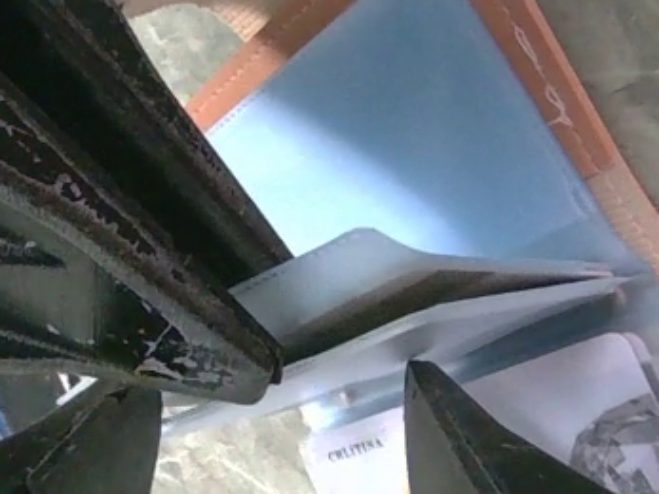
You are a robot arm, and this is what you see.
### Which sits in front relative to the camera, the spot at (365, 132) or the spot at (521, 489)?
spot at (521, 489)

### Which is farther from the spot the photo was taken from, the spot at (141, 187) or the spot at (587, 418)?
spot at (587, 418)

### Is the spot at (27, 156) further away from the camera than the spot at (549, 137)?
No.

